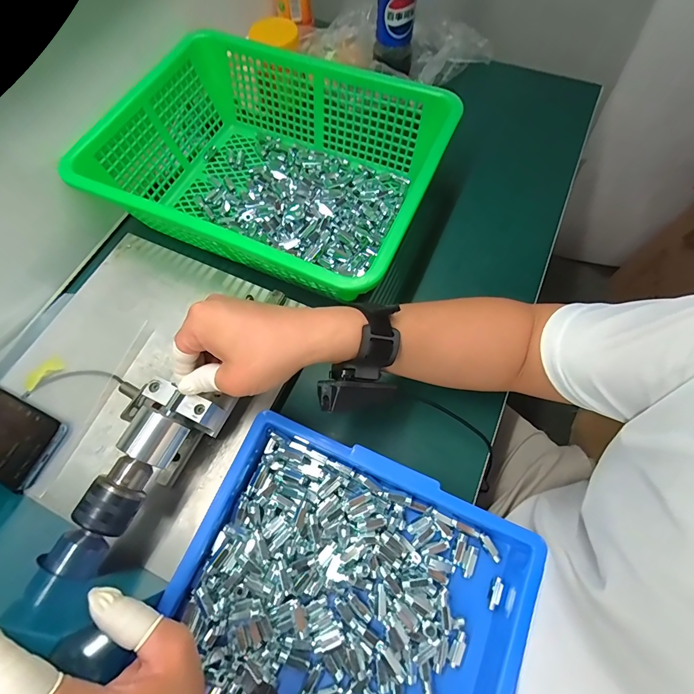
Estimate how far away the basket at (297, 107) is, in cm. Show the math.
Endpoints: (84, 134), (397, 251)
True span ≈ 43.5 cm
Span in the image = sqrt((397 - 84)^2 + (251 - 134)^2) = 334 px
Focal length ≈ 370 px
Distance from the camera = focal length * true span / span in the image = 370 * 43.5 / 334 = 48.2 cm
